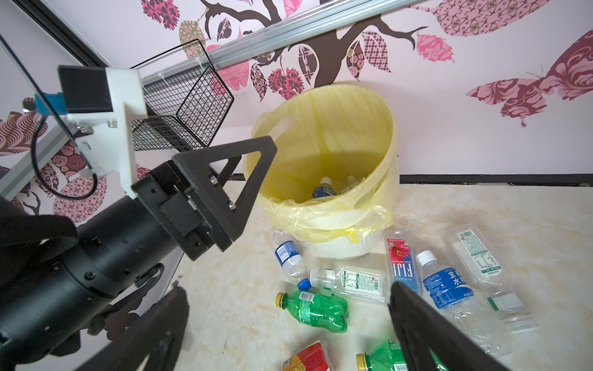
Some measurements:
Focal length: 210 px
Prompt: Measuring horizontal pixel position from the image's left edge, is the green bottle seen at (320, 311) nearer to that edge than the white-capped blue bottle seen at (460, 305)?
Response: yes

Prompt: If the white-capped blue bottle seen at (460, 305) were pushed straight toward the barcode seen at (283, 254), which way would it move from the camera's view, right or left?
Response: left

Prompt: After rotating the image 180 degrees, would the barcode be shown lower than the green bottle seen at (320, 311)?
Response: yes

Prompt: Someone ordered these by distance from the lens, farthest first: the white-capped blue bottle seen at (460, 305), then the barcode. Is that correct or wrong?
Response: wrong

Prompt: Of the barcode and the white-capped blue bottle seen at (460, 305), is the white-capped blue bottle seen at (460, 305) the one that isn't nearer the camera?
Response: no

